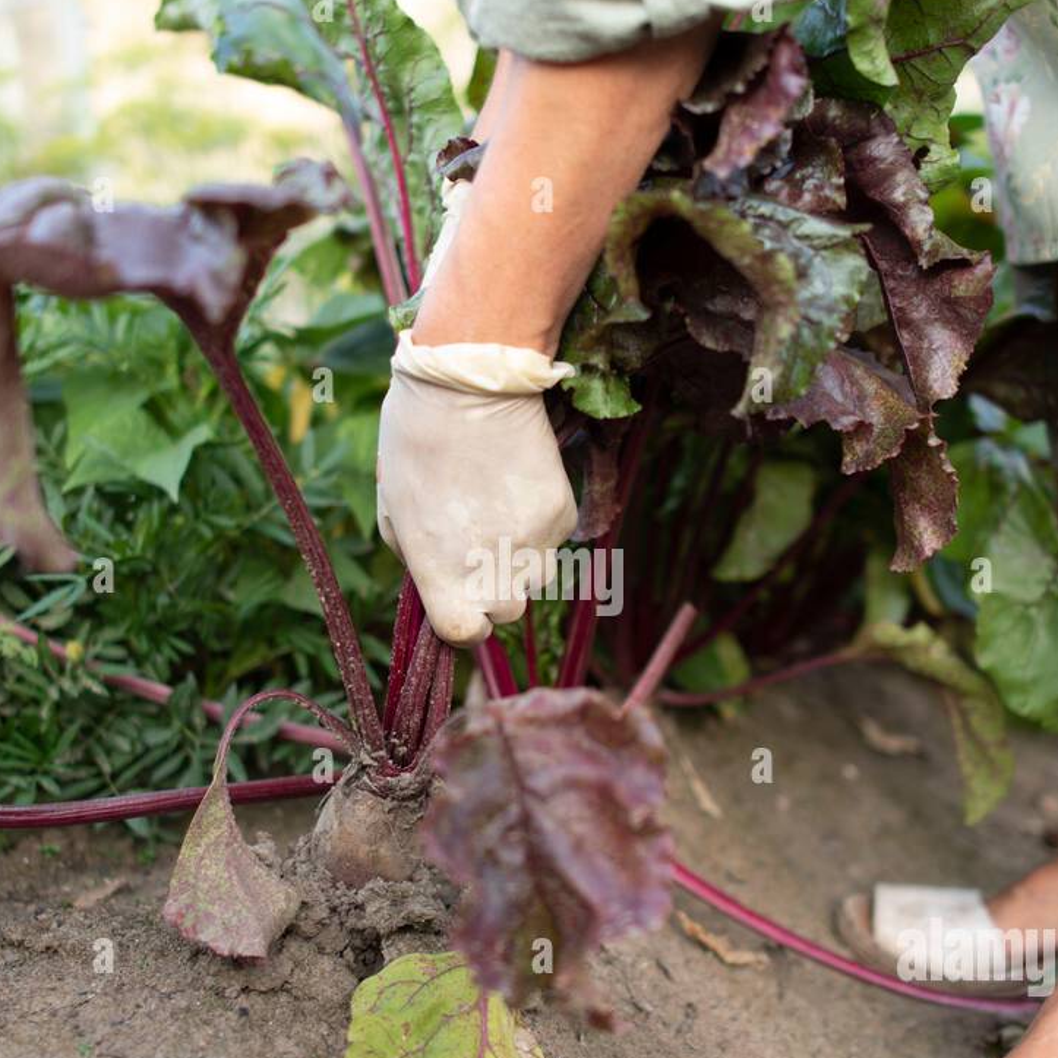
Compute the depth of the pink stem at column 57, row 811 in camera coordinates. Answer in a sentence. The estimated depth of the pink stem at column 57, row 811 from the camera is 1067 millimetres.
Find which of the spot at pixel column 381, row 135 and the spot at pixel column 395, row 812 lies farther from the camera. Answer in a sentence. In this photo, of the spot at pixel column 381, row 135 and the spot at pixel column 395, row 812, the more distant one is the spot at pixel column 381, row 135.
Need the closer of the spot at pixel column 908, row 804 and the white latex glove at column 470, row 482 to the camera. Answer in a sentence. In this photo, of the spot at pixel column 908, row 804 and the white latex glove at column 470, row 482, the one closer to the camera is the white latex glove at column 470, row 482.
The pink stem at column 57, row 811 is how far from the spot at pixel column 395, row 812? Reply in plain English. Straight-line distance, the spot at pixel column 395, row 812 to the pink stem at column 57, row 811: 186 millimetres.
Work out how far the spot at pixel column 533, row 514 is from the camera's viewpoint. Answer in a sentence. The camera depth at the spot at pixel column 533, row 514 is 930 millimetres.
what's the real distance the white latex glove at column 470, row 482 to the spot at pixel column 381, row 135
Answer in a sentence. Going straight from the white latex glove at column 470, row 482 to the spot at pixel column 381, row 135 covers 328 millimetres.
